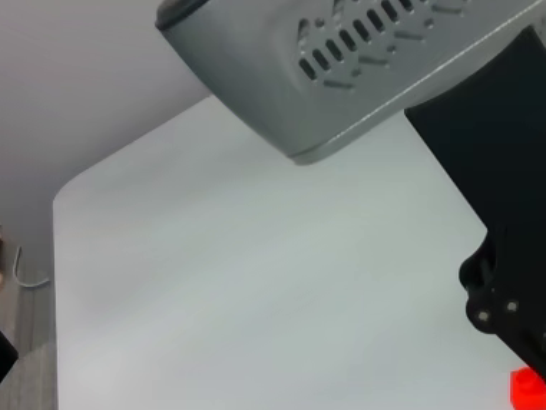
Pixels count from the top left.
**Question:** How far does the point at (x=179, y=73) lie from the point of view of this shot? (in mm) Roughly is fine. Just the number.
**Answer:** 777

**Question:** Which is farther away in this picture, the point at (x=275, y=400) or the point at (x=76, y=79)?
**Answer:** point at (x=76, y=79)

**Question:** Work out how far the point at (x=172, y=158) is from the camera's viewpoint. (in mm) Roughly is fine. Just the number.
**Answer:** 691

